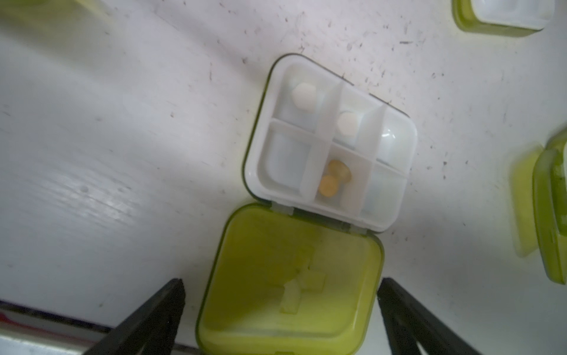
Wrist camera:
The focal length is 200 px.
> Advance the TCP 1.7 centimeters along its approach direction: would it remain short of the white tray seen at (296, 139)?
Yes
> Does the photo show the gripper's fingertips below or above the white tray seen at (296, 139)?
Below
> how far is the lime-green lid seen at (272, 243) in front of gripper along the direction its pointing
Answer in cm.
2.0
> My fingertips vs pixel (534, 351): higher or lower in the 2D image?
Higher
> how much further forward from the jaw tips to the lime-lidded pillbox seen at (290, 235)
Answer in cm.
2.4
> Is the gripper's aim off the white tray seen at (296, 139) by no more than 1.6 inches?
No
